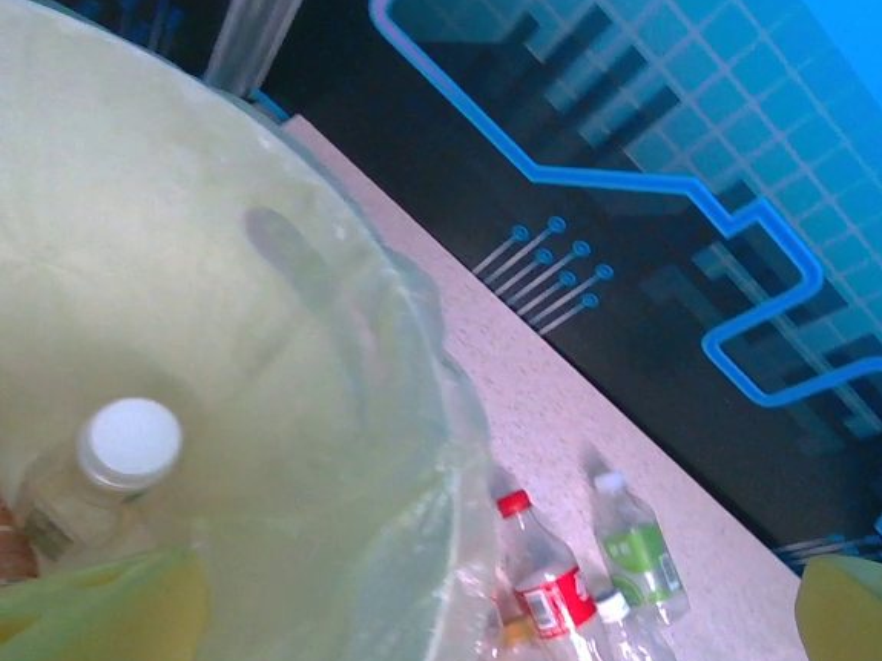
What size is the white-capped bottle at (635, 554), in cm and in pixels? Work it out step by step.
True size ≈ 16.0 cm
Opposite edges: (603, 473), (663, 622)
Size in pixels = √((663 − 603)² + (622 − 473)²) = 161 px
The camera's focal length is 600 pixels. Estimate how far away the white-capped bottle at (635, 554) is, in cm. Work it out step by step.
Distance = focal length × true size / size in pixels = 600 × 16.0 / 161 = 59.6 cm
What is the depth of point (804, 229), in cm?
54.2
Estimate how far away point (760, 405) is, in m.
0.699
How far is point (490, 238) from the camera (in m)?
0.665
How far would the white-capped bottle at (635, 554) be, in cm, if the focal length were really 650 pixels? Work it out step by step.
Distance = focal length × true size / size in pixels = 650 × 16.0 / 161 = 64.6 cm
